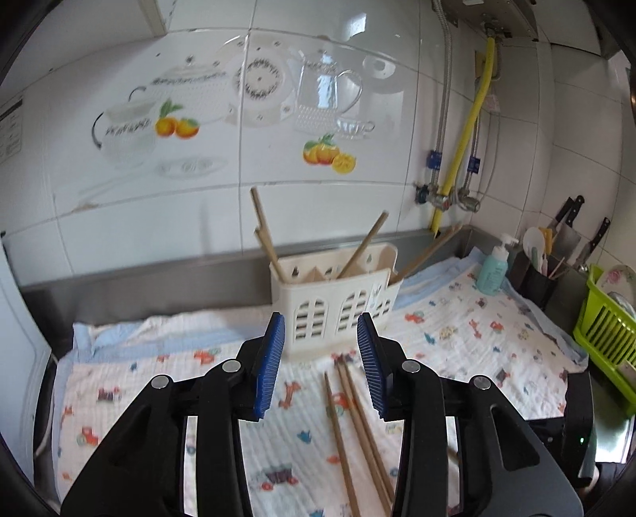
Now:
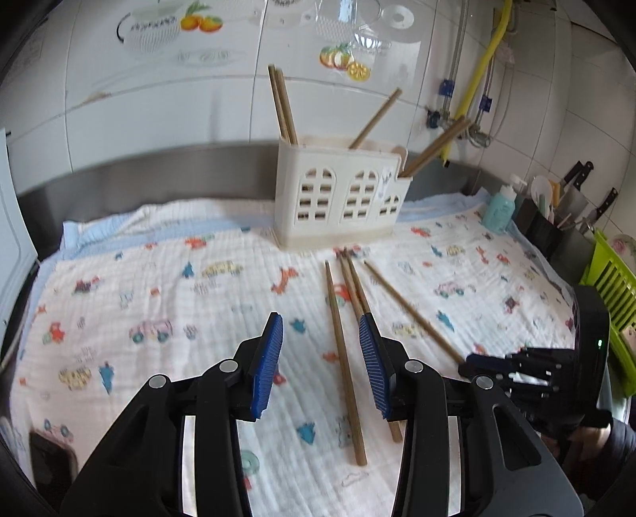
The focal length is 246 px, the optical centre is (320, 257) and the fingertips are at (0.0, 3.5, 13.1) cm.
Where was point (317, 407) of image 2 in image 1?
[325, 499]
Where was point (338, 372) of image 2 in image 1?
[340, 471]
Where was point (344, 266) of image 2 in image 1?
[341, 374]
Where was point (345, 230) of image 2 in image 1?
[341, 338]
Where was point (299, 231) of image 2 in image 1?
[298, 348]
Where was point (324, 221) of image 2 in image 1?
[320, 337]
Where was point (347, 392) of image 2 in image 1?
[348, 486]
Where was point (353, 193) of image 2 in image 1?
[345, 311]
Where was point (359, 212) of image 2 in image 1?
[352, 323]
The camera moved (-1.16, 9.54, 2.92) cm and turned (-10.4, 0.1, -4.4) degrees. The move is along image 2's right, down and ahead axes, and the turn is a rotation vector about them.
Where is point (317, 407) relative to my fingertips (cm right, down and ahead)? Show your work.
In image 1: (325, 499)
Lens distortion: too large to triangulate
Estimated depth: about 17.4 cm
Right of the camera: about -0.2 cm
Down from the camera: about 12.3 cm
Offset = (right, down, depth) - fingertips = (-0.2, 12.3, 17.4) - (0.0, 3.5, 13.1) = (-0.2, 8.8, 4.3) cm
Between the fingers? no
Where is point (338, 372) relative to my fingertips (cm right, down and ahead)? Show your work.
In image 1: (340, 471)
Lens distortion: too large to triangulate
Estimated depth: about 20.2 cm
Right of the camera: about 1.6 cm
Down from the camera: about 10.3 cm
Offset = (right, down, depth) - fingertips = (1.6, 10.3, 20.2) - (0.0, 3.5, 13.1) = (1.6, 6.8, 7.1) cm
Between the fingers? no
